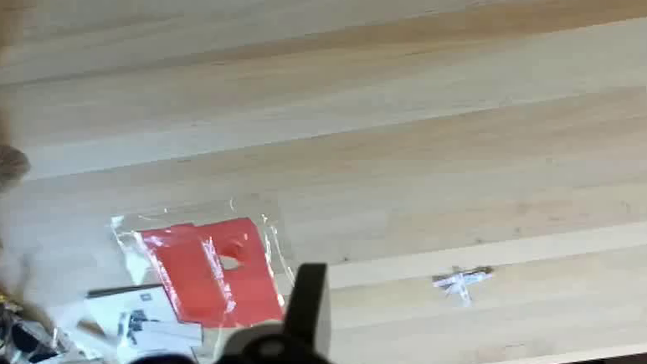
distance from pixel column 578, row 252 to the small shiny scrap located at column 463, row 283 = 13.6 cm.
